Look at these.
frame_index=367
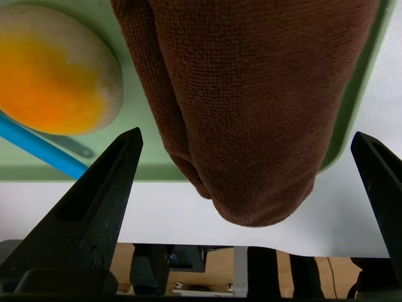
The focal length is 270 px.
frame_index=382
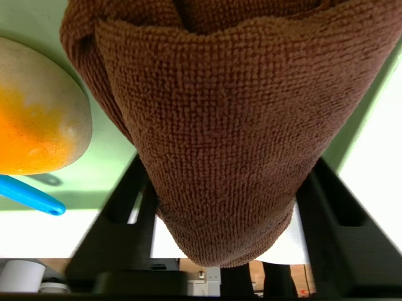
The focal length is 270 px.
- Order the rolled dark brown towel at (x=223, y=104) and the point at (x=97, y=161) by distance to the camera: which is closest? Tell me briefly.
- Going with the rolled dark brown towel at (x=223, y=104).
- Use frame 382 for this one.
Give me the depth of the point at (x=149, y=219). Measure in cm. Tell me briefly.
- Around 9.0 cm.
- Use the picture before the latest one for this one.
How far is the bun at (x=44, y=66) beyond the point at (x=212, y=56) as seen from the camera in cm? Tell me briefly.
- Around 4.7 cm deeper.
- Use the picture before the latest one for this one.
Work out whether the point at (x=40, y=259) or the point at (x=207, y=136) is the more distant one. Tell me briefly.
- The point at (x=207, y=136) is further away.
